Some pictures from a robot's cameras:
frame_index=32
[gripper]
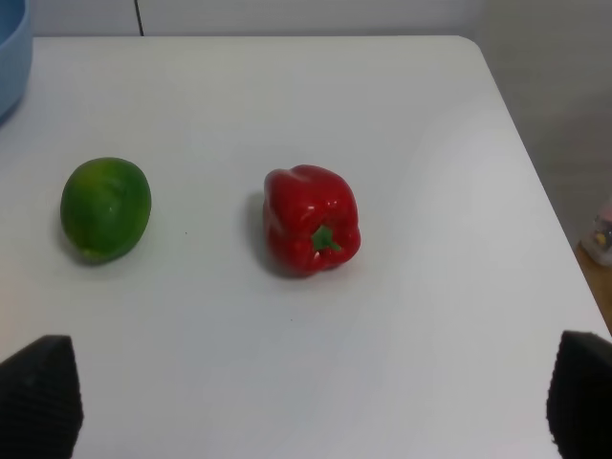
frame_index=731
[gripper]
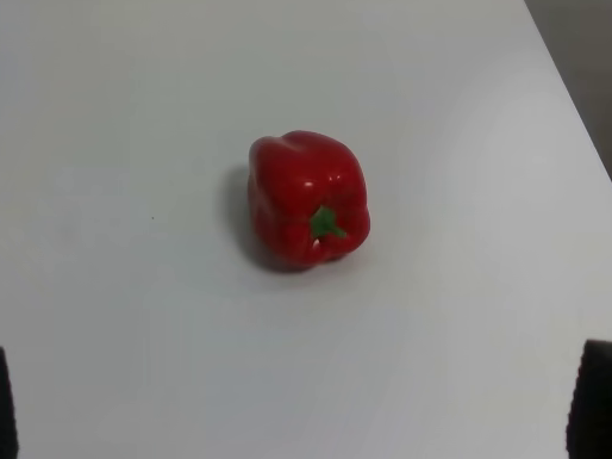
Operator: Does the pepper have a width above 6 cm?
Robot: yes
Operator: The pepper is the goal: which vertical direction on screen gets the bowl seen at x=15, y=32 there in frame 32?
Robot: down
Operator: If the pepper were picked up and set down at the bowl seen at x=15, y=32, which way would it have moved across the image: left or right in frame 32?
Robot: left
